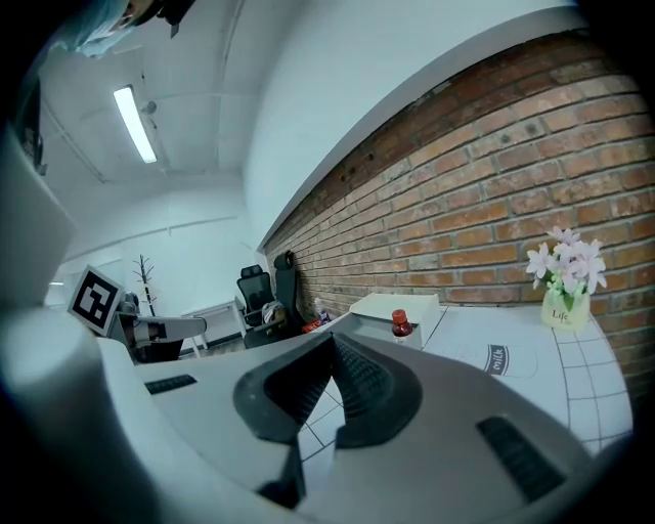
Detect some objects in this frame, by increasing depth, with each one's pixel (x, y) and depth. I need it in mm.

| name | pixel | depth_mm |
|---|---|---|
| bottle with red cap | [401, 328] | 298 |
| white box | [424, 311] | 338 |
| black office chair | [287, 277] | 1426 |
| white desk | [225, 305] | 2230 |
| black office chair | [254, 284] | 2310 |

